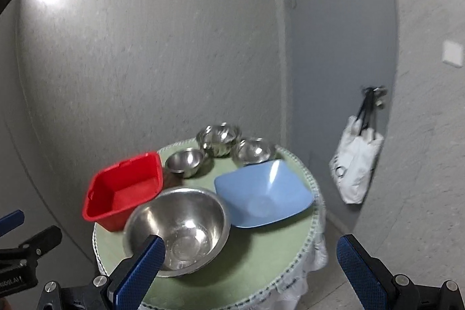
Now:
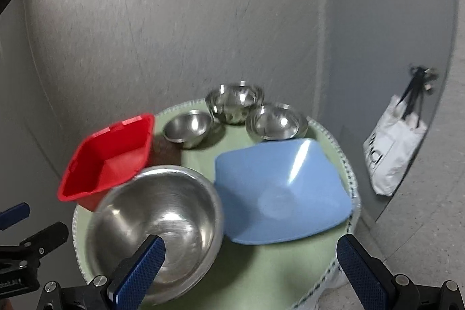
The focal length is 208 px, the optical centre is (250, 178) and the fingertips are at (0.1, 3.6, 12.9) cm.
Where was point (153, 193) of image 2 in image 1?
[170, 208]
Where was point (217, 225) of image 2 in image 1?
[225, 220]
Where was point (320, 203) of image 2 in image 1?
[291, 202]
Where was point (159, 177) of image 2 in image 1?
[174, 195]
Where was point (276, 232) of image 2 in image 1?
[263, 221]
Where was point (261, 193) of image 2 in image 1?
[249, 201]
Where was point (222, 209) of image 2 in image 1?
[227, 210]
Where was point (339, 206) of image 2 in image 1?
[305, 200]
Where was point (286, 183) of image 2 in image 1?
[265, 192]
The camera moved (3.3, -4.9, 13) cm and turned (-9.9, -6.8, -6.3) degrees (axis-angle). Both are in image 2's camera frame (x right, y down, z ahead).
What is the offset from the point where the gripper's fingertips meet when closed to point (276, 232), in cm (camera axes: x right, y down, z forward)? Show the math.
Match in image 1: (263, 221)
Lens distortion: small
With the camera's turn undone = (263, 221) rotated by (9.9, 6.8, 6.3) degrees = (285, 187)
Shift in y = 187 - 232 = -45 px
Pixels from centre = 187 - 178 = 9 px
Depth = (focal length * move down - pixels from centre * move ahead) / shift = (208 * (-4.9) - 9 * 13) / (-45) = (-1019.2 - 117) / (-45) = -1136.2 / (-45) = 25.2 cm
Right of the camera ≈ 3.2 cm
Down from the camera ≈ 6.8 cm
From the fingertips = (right, down, depth) - fingertips = (3.2, 6.8, 25.2) - (0.1, 3.6, 12.9) = (3.1, 3.2, 12.3) cm
Between the fingers? no
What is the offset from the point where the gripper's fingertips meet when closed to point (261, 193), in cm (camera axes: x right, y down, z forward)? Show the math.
Match in image 1: (249, 201)
Lens distortion: small
With the camera's turn undone = (249, 201) rotated by (9.9, 6.8, 6.3) degrees = (273, 166)
Shift in y = 166 - 193 = -27 px
Pixels from centre = 166 - 178 = -12 px
Depth = (focal length * move down - pixels from centre * move ahead) / shift = (208 * (-4.9) - (-12) * 13) / (-27) = (-1019.2 - (-156)) / (-27) = -863.2 / (-27) = 32.0 cm
Right of the camera = (x - centre x) * depth / focal length = (261 - 250) * 32.0 / 208 = 1.7 cm
Down from the camera = (y - centre y) * depth / focal length = (193 - 178) * 32.0 / 208 = 2.3 cm
From the fingertips = (right, down, depth) - fingertips = (1.7, 2.3, 32.0) - (0.1, 3.6, 12.9) = (1.6, -1.3, 19.1) cm
Between the fingers? no
